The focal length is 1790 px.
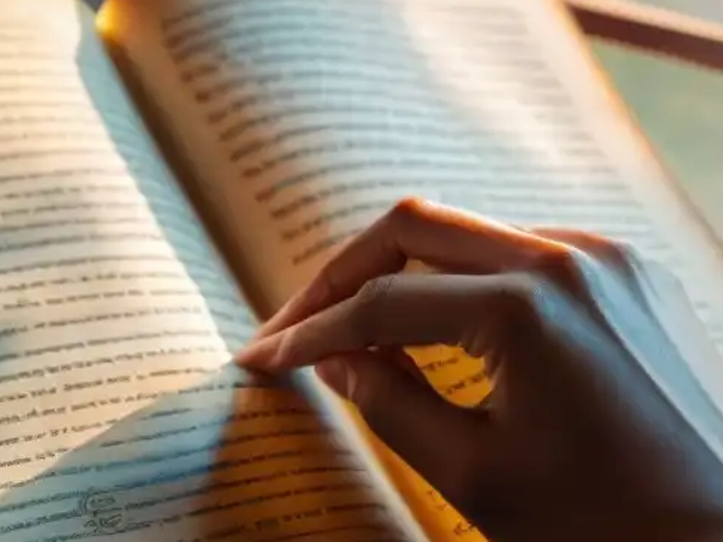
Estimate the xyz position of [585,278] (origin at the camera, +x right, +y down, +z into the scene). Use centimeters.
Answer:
(7, 0, 58)

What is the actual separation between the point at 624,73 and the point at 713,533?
68cm

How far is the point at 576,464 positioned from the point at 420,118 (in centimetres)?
24

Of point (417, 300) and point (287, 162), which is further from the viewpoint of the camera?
point (287, 162)

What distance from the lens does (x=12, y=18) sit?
720mm

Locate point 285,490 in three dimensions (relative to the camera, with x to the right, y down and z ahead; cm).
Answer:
(-2, 7, 58)

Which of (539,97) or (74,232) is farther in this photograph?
(539,97)

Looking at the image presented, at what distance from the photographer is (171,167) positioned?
72cm

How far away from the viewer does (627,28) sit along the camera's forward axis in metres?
1.06

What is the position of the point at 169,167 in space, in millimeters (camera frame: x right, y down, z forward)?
(-77, -42, 720)

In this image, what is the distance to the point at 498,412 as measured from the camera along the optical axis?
555 millimetres

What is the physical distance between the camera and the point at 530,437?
54cm

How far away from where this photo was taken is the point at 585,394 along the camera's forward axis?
543 millimetres

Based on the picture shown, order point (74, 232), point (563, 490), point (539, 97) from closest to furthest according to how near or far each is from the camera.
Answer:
point (563, 490) → point (74, 232) → point (539, 97)

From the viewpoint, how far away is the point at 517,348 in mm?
552

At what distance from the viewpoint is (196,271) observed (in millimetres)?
661

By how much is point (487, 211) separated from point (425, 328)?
0.15 meters

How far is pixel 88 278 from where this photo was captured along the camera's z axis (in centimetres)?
63

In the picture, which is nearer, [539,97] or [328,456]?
[328,456]

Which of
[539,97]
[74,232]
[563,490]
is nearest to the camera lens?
[563,490]

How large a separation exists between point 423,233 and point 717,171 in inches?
22.3

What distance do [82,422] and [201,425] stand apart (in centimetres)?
4

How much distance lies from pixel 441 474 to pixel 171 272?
0.14 meters
